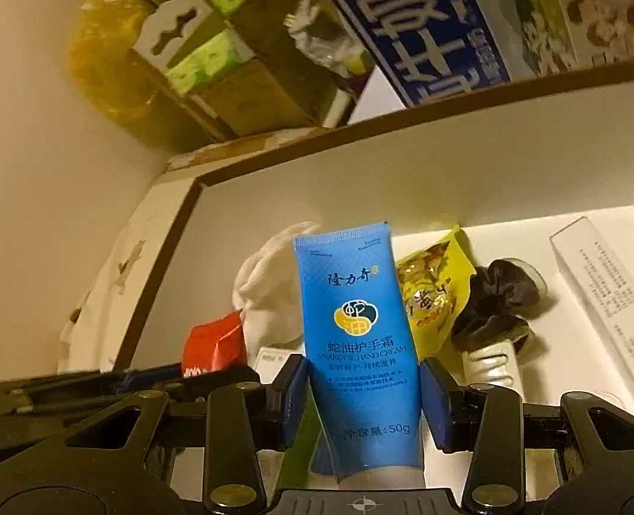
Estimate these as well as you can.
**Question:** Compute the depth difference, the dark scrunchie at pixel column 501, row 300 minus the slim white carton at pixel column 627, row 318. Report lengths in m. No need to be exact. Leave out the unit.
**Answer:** 0.05

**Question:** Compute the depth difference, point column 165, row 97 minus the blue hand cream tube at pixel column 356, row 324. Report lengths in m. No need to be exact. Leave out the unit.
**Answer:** 1.18

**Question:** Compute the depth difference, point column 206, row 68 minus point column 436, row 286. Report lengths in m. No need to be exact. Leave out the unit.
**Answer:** 0.76

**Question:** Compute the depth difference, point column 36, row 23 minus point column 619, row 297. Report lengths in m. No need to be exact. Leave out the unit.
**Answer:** 0.97

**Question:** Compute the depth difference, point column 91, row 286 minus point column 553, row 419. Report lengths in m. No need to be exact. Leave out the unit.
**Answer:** 1.41

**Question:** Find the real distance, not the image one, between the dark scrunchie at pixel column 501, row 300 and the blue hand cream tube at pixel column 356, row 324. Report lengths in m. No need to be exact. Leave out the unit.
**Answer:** 0.12

